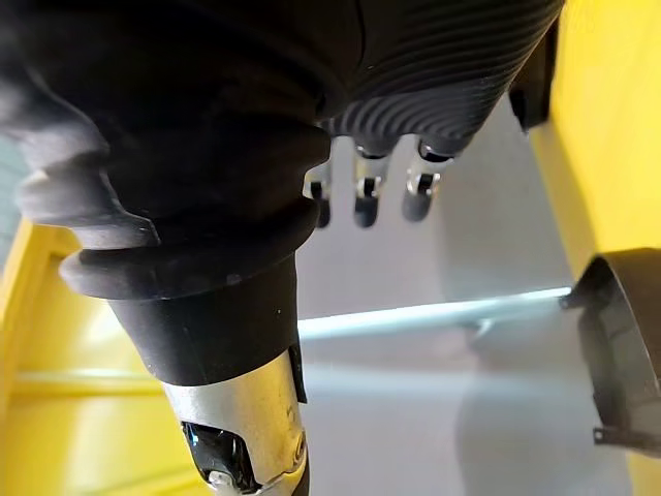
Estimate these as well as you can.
- How far is it from the spot at pixel x=292, y=264 over to the spot at pixel x=296, y=84? Report lengths in centimeters. Roughly is fine.
- 4 cm
- How much distance lies between the spot at pixel x=208, y=469 and the spot at pixel x=105, y=57, point to point? Report lengths in centimeters. Roughly is fine.
- 9 cm
- Need the farther of the spot at pixel x=208, y=469 and the spot at pixel x=255, y=210 from the camera.
- the spot at pixel x=208, y=469
- Distance from the spot at pixel x=247, y=27 to the spot at pixel x=509, y=23? Report lengths in centimeters. Roughly is fine.
- 5 cm
- Along the viewing direction, how far away is the spot at pixel x=105, y=57? Report lengths in centimeters. Roughly is fine.
- 4 cm
- What depth does the camera see the spot at pixel x=247, y=27 at? Report lengths in centimeters. Roughly is fine.
- 5 cm
- From the camera, how far is the spot at pixel x=296, y=84? Report lengths in centimeters. Roughly is fine.
- 6 cm
